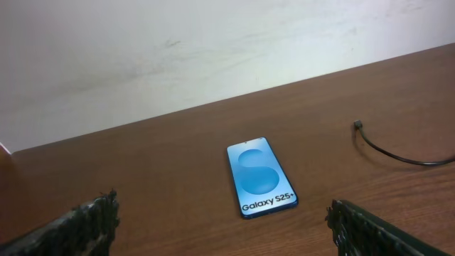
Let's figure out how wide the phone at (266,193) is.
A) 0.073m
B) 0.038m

A

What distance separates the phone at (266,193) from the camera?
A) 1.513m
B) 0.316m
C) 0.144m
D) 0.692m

B

